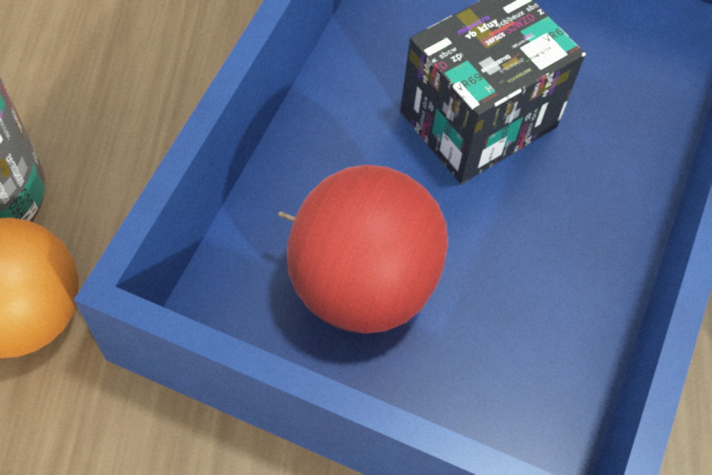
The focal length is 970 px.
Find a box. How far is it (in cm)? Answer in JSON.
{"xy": [488, 82], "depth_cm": 49.6}
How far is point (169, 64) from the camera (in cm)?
58.3
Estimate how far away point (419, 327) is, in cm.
50.6
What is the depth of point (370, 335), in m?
0.502
